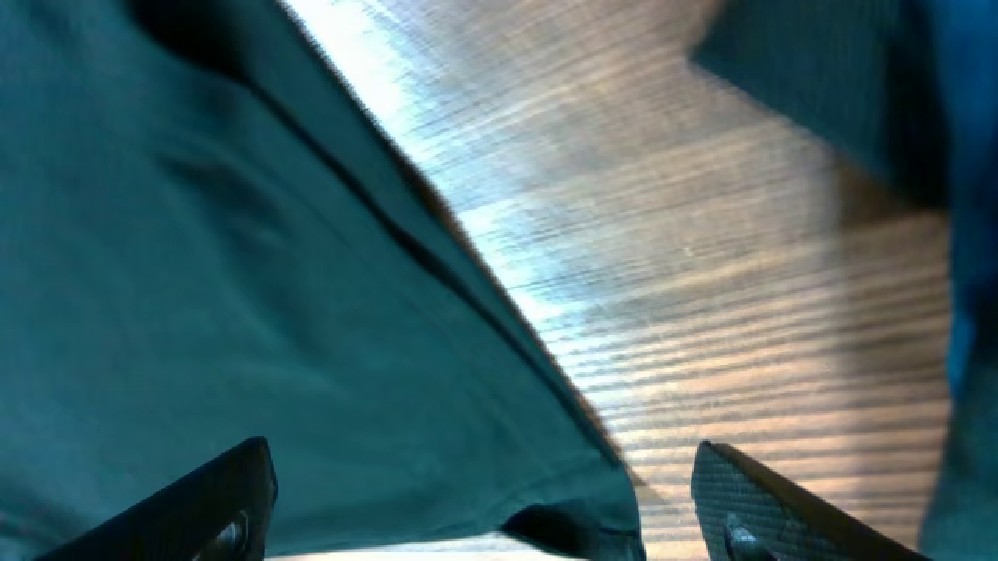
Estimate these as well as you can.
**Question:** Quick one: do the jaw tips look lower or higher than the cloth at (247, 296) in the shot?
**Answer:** lower

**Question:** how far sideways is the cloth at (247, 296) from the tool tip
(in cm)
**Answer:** left 7.5 cm

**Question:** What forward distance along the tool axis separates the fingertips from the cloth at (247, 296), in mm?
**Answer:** about 64 mm

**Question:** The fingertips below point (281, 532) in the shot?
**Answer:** no

